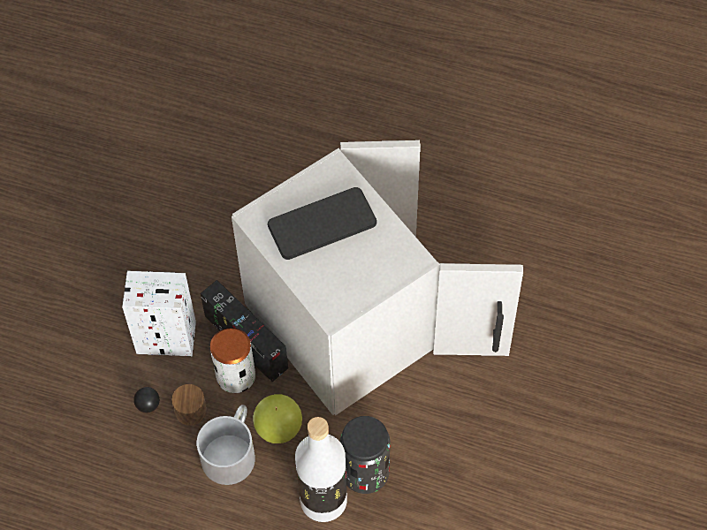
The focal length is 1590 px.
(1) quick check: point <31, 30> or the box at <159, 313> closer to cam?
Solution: The box at <159, 313>
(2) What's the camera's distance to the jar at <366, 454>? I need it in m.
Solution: ~2.44 metres
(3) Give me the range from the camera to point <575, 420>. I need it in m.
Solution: ~2.62 metres
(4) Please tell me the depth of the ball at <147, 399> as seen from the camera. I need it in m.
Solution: ~2.61 metres
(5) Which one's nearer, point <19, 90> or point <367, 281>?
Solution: Point <367, 281>
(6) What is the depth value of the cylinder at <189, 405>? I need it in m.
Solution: ~2.59 metres
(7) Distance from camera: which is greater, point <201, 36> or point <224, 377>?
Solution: Point <201, 36>
